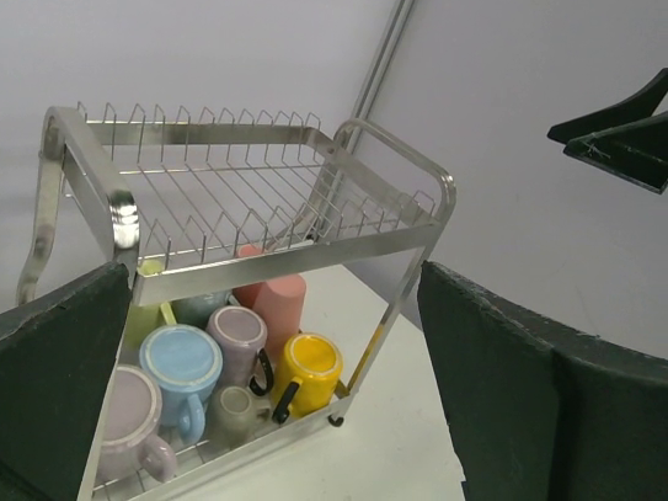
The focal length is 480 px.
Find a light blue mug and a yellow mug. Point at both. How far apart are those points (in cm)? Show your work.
Light blue mug: pixel (180, 356), depth ≈ 59.0 cm
Yellow mug: pixel (308, 371), depth ≈ 62.0 cm
Difference in the image plane ≈ 16.1 cm
Depth difference = 62.0 - 59.0 = 3.0 cm
Total distance = sqrt(difference in the image plane^2 + depth difference^2) = sqrt(16.1^2 + 3.0^2) = 16.4 cm
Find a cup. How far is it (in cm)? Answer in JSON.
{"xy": [133, 448], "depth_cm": 48.9}
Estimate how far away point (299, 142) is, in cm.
69.9
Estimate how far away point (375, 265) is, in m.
1.074
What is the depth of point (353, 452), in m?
0.689
